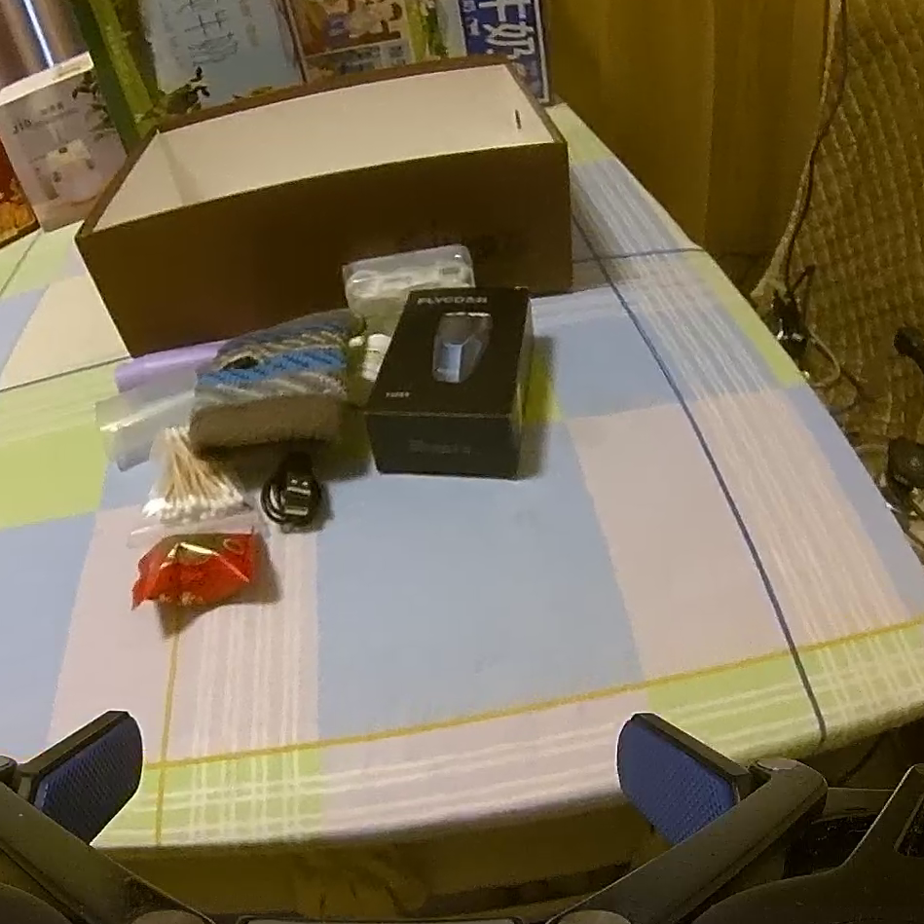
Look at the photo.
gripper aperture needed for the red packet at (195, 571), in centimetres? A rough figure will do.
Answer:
4 centimetres
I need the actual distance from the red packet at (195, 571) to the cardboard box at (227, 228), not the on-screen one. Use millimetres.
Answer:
242 millimetres
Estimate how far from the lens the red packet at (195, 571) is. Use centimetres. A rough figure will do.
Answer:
37 centimetres
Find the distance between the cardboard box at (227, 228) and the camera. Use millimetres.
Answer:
451 millimetres
